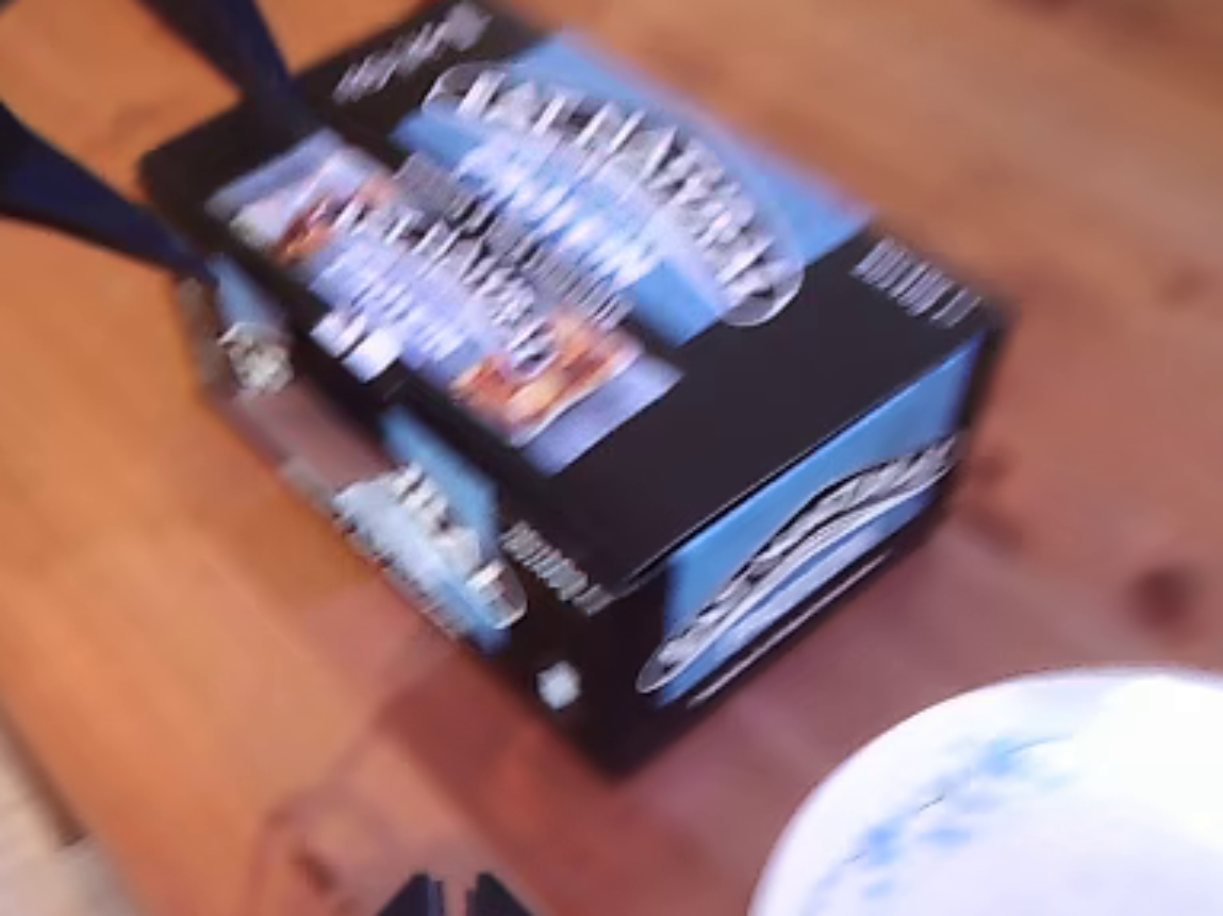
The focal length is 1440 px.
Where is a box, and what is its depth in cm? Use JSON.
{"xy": [605, 371], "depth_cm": 38.7}
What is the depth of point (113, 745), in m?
0.44
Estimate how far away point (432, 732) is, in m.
0.43
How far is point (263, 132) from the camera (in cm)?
46.4
